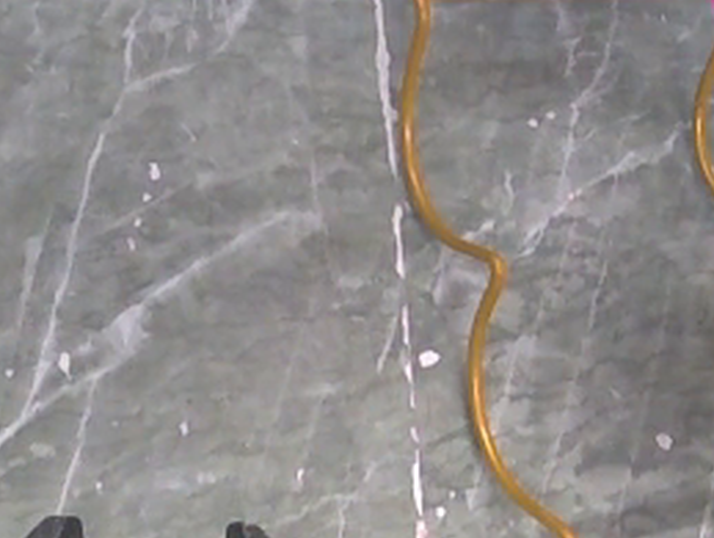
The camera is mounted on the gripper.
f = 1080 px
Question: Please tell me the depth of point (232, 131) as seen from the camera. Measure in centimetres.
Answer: about 42.5cm

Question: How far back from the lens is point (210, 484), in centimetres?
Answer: about 37.7cm

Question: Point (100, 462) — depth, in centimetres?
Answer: about 36.1cm

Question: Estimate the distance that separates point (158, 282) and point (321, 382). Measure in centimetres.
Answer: about 7.2cm

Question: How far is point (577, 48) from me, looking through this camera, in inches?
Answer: about 20.2in

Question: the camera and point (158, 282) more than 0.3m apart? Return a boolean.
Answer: true

